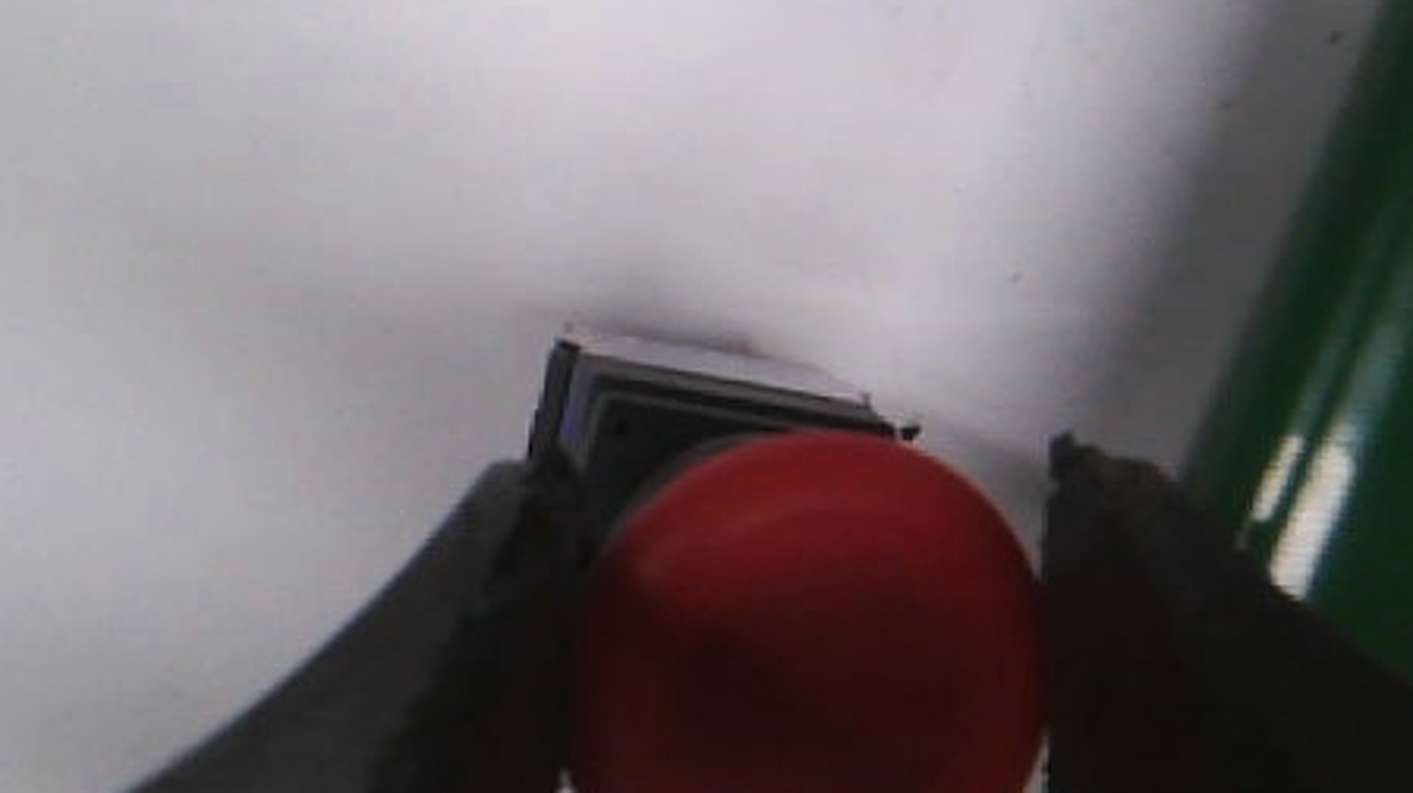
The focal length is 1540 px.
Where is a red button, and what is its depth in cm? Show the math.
Pixel: (807, 725)
Edges: (577, 686), (1040, 686)
Span in pixels = 1040 − 577 = 463 px
Actual span ≈ 3.5 cm
Distance = focal length × actual span ÷ span in pixels = 1540 × 3.5 ÷ 463 = 11.6 cm
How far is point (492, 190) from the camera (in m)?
0.20
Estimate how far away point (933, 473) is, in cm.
11.8
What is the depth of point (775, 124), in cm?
20.8
